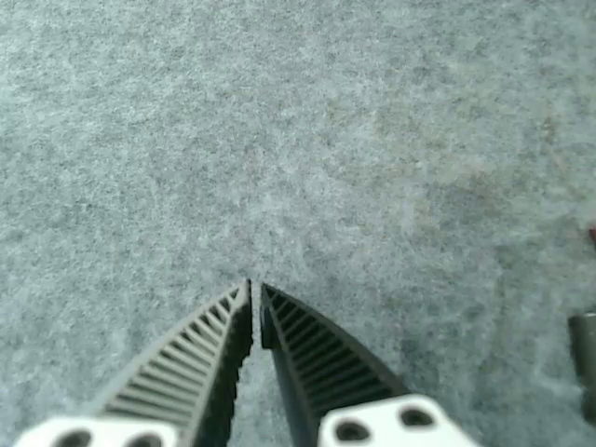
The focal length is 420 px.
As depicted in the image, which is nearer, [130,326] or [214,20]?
[130,326]

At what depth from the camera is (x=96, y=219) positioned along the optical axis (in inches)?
7.02

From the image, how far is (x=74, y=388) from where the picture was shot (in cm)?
15.6

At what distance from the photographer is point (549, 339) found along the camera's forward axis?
14.8cm

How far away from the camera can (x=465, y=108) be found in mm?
180

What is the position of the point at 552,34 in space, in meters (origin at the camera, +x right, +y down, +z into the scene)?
(0.114, -0.085, 0.187)

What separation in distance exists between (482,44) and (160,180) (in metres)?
0.15

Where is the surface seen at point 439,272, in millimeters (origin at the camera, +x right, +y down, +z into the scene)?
(53, 18, 159)

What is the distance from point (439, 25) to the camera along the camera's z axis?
0.19 metres

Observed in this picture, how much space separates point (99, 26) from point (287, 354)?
20.0 centimetres

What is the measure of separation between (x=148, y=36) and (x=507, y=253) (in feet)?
0.62

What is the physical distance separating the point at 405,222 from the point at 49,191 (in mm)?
153

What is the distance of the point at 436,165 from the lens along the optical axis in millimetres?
173

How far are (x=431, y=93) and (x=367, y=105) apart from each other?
0.03 metres

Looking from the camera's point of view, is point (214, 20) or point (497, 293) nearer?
point (497, 293)

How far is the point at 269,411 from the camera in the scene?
0.488ft

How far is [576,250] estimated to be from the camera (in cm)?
15.8

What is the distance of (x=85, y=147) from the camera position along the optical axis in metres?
0.19

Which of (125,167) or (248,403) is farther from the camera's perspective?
(125,167)

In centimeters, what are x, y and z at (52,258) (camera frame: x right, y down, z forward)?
(-10.1, 1.4, 17.4)

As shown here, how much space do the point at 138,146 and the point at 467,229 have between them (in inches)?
5.67
